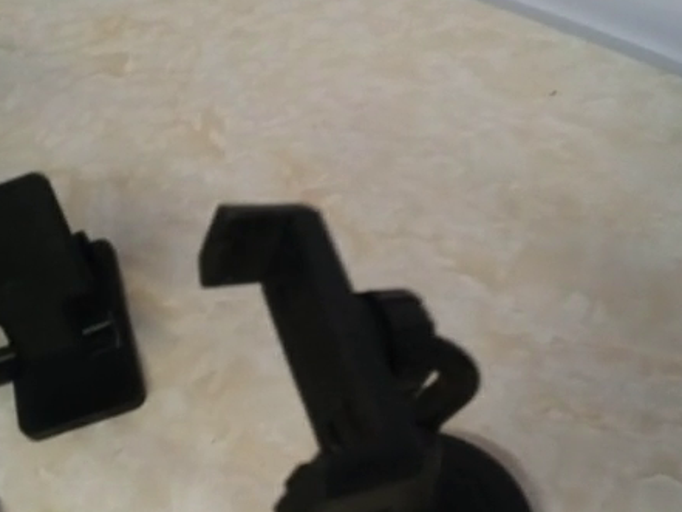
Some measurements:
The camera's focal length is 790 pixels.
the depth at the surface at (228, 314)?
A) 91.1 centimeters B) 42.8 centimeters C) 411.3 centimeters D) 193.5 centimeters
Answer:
B
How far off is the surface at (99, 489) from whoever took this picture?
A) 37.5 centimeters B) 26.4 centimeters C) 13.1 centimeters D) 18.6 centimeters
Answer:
A
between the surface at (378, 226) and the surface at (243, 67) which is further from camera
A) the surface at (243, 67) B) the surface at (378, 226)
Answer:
A
